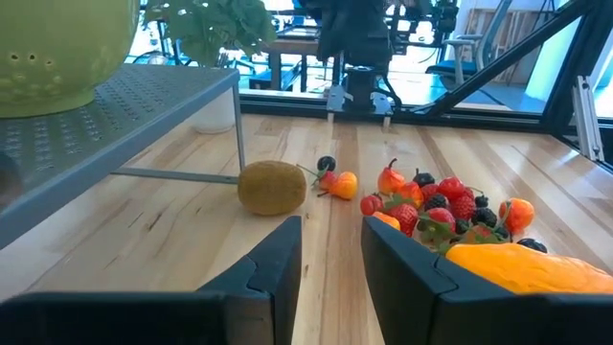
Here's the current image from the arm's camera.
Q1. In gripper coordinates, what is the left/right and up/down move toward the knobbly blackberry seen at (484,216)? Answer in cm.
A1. right: 16.9 cm and down: 9.2 cm

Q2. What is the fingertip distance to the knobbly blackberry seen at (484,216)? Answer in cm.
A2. 26.8 cm

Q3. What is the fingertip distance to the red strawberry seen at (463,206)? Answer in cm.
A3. 26.8 cm

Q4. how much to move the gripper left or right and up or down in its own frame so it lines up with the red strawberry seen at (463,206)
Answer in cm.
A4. right: 15.3 cm and down: 8.8 cm

